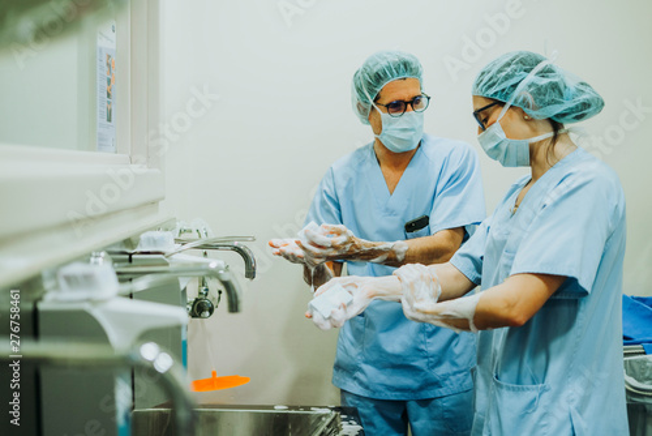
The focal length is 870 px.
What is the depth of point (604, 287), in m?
1.774
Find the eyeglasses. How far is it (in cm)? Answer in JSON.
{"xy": [403, 106], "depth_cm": 228.4}
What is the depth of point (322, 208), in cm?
239.8
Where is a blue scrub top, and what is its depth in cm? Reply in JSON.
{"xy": [382, 218], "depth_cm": 231.7}
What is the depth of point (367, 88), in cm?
231.0
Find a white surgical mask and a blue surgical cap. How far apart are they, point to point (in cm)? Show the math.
White surgical mask: pixel (402, 131), depth ≈ 228.0 cm
Blue surgical cap: pixel (537, 88), depth ≈ 182.9 cm
Offset in the image plane ≈ 25.0 cm
Depth offset = 228.0 − 182.9 = 45.1 cm
Distance = √(offset in the image plane² + depth offset²) = √(25.0² + 45.1²) = 51.6 cm
